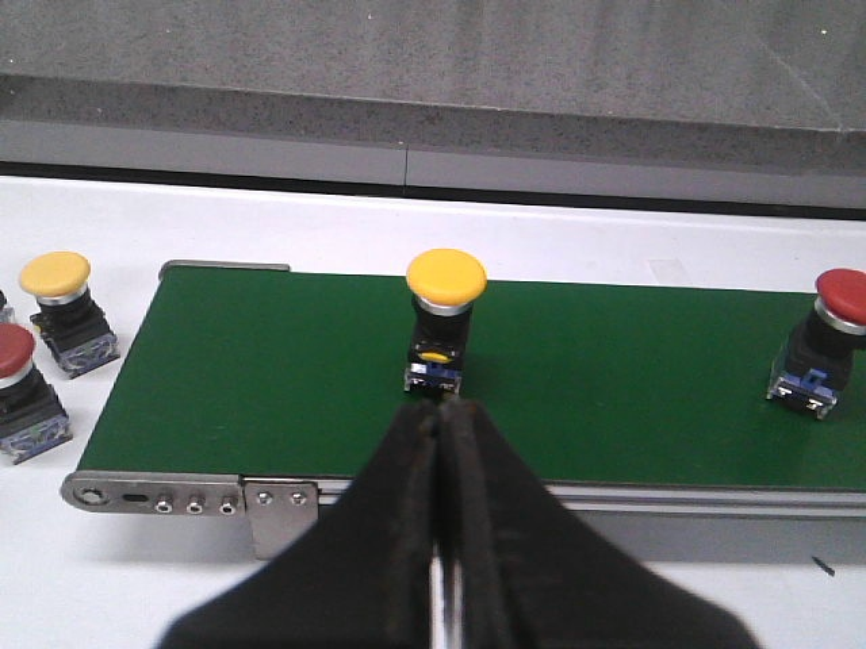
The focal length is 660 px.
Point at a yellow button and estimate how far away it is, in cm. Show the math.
Location: (443, 276)
Edge pixels: (407, 277), (485, 277)
Apparent span = 485 - 407 = 78 px
True span ≈ 3.7 cm
Distance = focal length · true span / apparent span = 660 · 3.7 / 78 = 31.3 cm
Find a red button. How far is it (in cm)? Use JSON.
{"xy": [840, 284], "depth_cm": 34.0}
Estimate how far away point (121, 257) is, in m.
0.52
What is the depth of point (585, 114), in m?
0.56
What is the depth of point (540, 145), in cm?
57.9
